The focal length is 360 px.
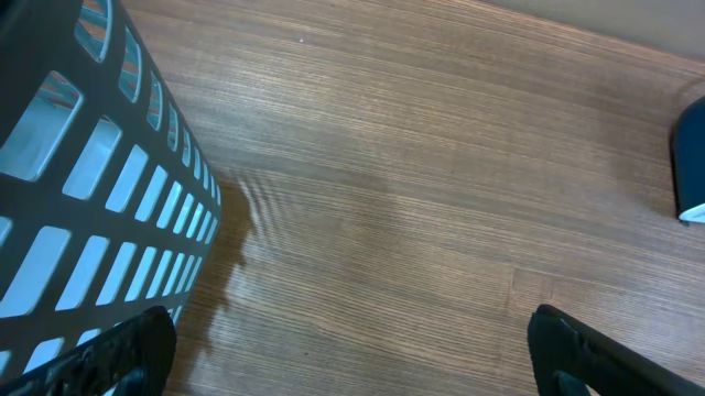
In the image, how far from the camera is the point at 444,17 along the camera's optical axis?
1.284 feet

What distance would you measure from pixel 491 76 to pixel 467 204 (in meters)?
0.144

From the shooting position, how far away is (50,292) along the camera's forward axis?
11.5cm

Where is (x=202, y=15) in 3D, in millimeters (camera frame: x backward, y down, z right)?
(-375, -194, -161)

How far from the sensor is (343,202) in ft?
1.089

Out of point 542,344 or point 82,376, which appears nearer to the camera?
point 82,376

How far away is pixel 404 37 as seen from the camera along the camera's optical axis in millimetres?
381

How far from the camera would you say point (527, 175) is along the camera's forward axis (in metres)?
0.349

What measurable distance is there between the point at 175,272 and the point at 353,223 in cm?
15.1

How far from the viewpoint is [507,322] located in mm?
313

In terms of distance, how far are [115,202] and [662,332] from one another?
42.7 centimetres

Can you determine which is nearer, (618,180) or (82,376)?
(82,376)

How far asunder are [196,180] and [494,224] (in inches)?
10.14

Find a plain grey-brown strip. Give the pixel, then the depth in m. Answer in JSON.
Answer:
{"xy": [650, 23], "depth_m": 0.378}

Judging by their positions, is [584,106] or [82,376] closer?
[82,376]

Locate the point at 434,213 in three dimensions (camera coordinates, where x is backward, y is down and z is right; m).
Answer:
(-0.334, 0.014, 0.075)

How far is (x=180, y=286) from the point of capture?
0.259 metres

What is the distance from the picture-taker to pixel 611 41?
1.299ft
